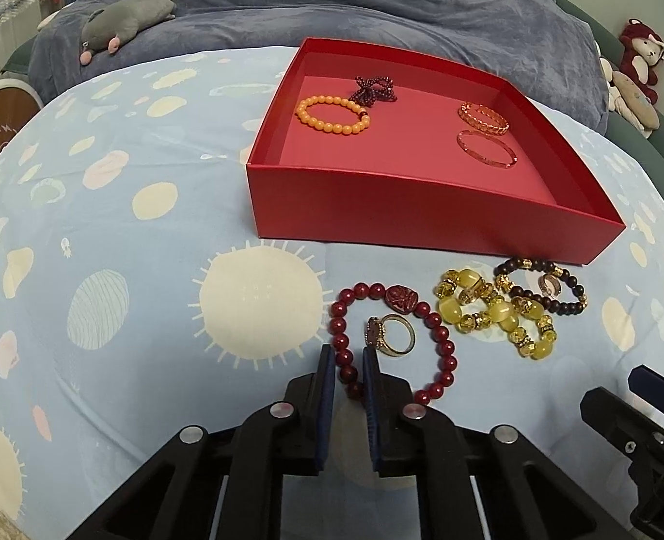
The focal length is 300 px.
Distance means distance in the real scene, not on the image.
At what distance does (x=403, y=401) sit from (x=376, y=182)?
0.086m

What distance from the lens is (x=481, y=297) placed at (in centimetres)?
14.8

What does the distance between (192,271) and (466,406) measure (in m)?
0.150

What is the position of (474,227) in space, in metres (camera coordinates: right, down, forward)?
(0.075, -0.023, 0.144)

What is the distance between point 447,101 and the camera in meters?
0.283

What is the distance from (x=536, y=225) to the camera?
0.454ft

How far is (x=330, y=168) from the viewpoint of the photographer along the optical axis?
0.116 m

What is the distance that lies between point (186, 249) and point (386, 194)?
10.8cm

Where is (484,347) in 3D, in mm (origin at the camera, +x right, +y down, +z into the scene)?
(77, 39, 134)

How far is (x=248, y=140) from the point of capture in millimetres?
206

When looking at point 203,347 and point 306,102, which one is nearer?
point 203,347

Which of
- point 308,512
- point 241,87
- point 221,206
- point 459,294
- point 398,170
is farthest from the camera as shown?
point 241,87

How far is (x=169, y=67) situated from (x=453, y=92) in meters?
0.393

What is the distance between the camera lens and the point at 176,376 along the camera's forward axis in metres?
0.114

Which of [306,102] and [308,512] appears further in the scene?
[306,102]

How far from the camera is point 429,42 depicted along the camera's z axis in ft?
2.140

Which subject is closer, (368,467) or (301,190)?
(368,467)

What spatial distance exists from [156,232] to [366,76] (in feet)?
0.877

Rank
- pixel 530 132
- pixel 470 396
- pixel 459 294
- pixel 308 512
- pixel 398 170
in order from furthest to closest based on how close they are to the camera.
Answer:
pixel 530 132
pixel 398 170
pixel 459 294
pixel 470 396
pixel 308 512

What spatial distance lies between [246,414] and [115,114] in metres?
0.340

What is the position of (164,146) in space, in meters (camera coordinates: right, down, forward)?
(-0.137, -0.099, 0.199)

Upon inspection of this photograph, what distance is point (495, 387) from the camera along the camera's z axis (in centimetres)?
12.2

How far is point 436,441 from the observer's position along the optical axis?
0.205 feet
